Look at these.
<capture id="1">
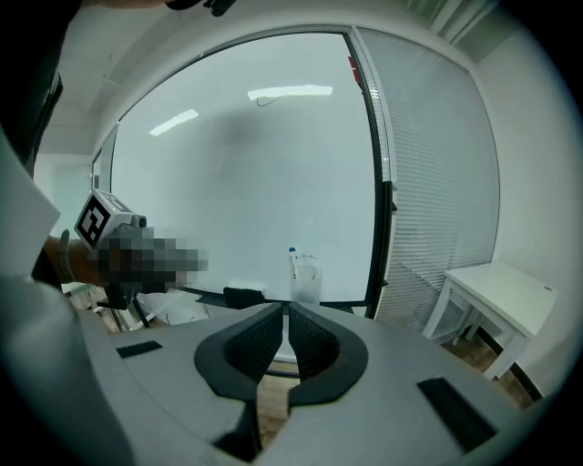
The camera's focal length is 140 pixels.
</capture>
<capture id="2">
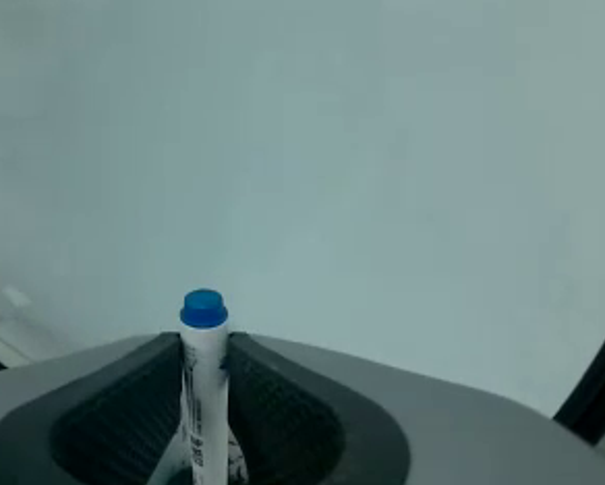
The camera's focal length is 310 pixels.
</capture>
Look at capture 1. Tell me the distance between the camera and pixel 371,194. approx. 282 mm
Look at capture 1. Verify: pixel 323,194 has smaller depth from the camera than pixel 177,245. yes
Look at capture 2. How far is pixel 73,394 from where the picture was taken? approx. 59 mm
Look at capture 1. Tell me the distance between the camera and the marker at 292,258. approx. 332 mm
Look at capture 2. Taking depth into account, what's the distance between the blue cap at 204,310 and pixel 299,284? approx. 39 mm
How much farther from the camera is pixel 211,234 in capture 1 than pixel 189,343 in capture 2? 250 mm
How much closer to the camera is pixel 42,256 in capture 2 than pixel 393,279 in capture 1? 484 mm
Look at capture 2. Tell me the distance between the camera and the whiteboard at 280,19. approx. 87 mm
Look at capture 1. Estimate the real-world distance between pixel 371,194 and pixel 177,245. approx. 581 mm
